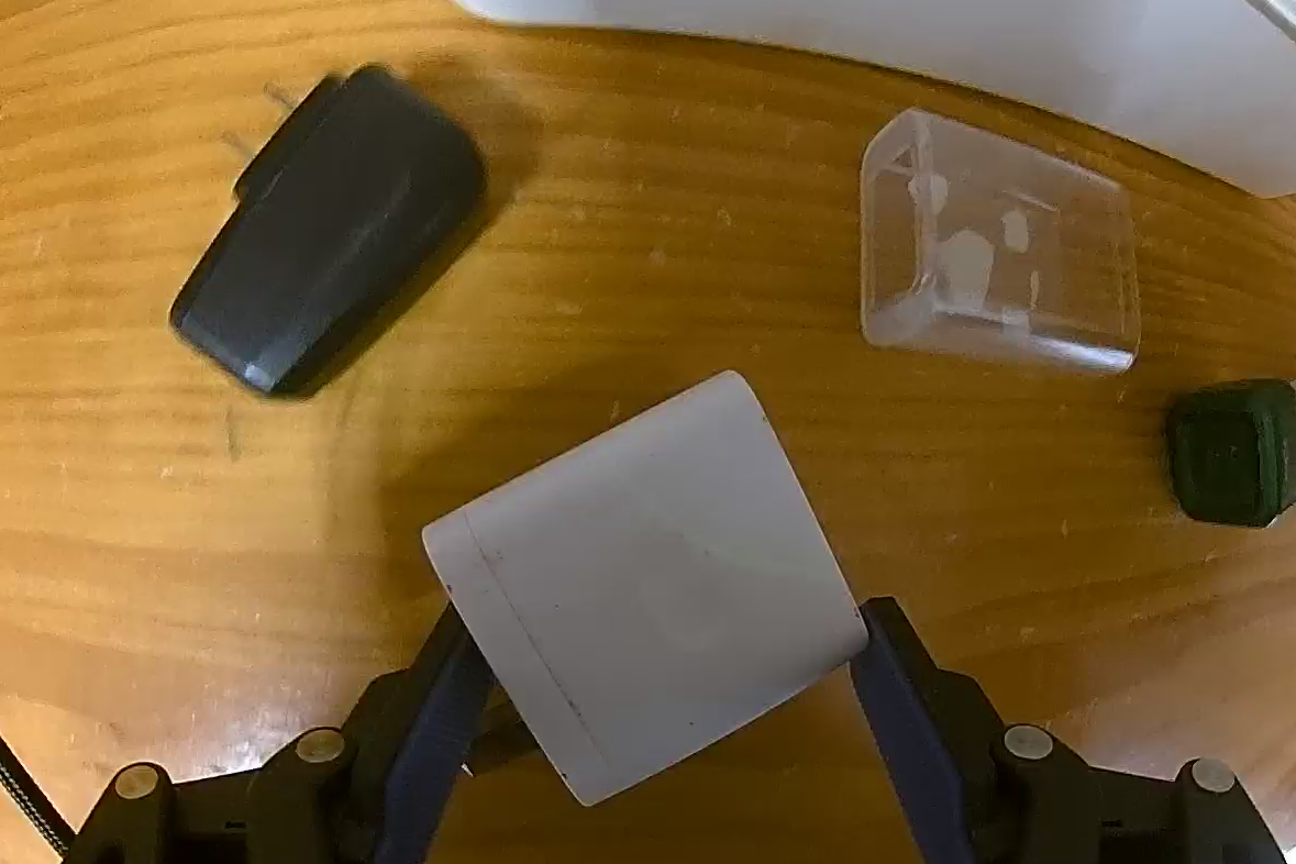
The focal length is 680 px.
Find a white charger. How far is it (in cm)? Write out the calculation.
Position in the image: (651, 591)
Edges: (495, 672), (810, 509)
Size in the image = √((810 − 495)² + (672 − 509)²) = 355 px
Real size ≈ 5.4 cm
Depth = focal length × real size / size in the image = 680 × 5.4 / 355 = 10.3 cm
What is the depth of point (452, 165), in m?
0.10
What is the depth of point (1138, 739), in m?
0.16
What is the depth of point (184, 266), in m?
0.11
